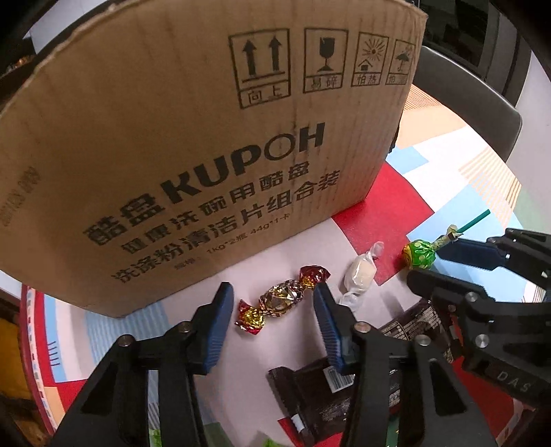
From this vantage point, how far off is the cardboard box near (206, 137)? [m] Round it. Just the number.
0.06
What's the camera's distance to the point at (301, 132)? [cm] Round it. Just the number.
7
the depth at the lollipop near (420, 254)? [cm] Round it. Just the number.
12
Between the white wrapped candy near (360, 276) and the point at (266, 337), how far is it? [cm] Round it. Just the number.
7
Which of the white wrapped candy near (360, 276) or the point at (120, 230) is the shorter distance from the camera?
point at (120, 230)
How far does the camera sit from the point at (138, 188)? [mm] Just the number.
58
